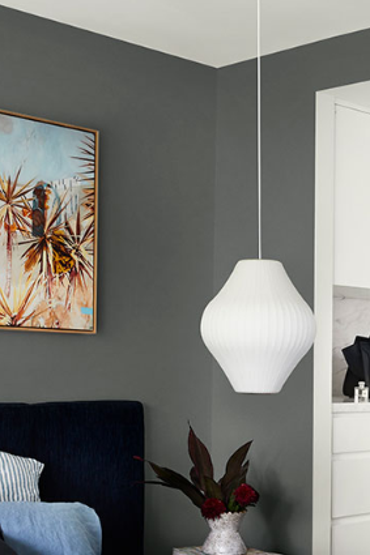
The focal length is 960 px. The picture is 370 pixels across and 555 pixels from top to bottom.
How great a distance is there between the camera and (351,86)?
3.97 metres

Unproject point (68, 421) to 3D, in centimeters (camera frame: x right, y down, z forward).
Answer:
(-45, 55, 367)

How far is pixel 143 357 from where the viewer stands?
159 inches

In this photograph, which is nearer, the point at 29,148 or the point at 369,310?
the point at 29,148

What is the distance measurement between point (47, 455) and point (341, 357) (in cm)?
186

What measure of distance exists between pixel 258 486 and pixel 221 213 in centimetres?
123

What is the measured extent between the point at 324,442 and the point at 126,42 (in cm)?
186

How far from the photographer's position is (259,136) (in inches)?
166

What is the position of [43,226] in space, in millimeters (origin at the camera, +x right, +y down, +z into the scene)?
(-538, -192, 3720)

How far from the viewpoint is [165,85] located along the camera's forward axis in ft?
13.9

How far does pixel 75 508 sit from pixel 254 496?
0.76m

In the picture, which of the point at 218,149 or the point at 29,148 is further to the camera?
the point at 218,149

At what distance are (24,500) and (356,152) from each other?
2131mm

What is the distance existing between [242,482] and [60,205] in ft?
4.31

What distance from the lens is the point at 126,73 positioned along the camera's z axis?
409 centimetres

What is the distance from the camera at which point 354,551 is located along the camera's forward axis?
4.08 meters

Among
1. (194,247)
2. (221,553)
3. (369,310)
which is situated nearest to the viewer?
(221,553)

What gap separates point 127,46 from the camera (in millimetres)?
4093

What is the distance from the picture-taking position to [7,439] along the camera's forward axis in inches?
137

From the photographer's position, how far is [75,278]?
379cm

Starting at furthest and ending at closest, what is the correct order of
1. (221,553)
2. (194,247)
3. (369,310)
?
(369,310) → (194,247) → (221,553)

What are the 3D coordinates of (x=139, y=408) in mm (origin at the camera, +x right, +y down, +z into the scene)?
(-188, 538, 3932)

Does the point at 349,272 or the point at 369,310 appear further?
the point at 369,310
